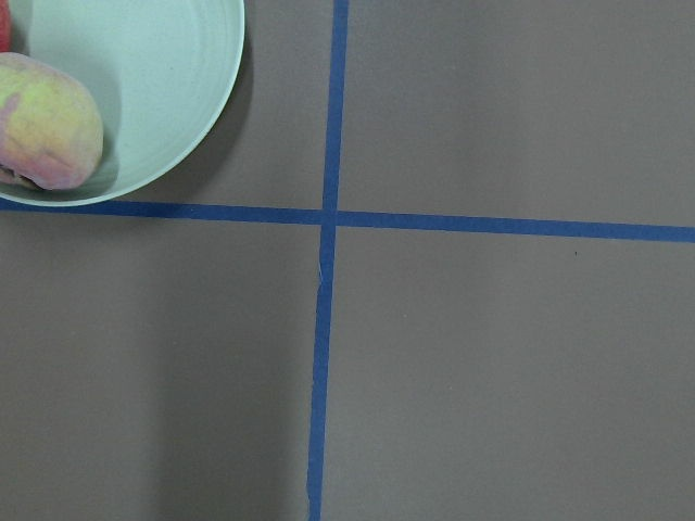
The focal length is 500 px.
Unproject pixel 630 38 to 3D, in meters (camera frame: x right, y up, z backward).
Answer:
(0.198, 0.154, -0.349)

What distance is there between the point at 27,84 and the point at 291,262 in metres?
0.184

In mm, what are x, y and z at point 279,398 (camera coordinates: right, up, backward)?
(-47, -96, -344)

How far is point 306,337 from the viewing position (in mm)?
345

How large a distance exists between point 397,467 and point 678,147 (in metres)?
0.296

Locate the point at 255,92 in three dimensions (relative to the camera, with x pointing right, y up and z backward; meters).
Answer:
(-0.064, 0.115, -0.347)

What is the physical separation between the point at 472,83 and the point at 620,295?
0.180 m

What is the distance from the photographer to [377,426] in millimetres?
345

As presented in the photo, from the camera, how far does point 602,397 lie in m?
0.346

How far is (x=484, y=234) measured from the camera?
347mm

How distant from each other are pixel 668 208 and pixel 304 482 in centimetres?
31.5

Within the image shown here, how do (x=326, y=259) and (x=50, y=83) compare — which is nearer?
(x=50, y=83)

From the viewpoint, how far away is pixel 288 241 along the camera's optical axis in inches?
13.63

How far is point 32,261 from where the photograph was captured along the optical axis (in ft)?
1.132

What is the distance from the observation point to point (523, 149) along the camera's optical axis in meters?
0.348

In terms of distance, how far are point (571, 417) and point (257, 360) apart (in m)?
0.220

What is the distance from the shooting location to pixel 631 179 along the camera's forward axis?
13.69 inches

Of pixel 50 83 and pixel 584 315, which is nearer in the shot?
pixel 50 83

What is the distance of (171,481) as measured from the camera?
0.343m

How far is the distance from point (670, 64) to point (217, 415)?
1.308ft
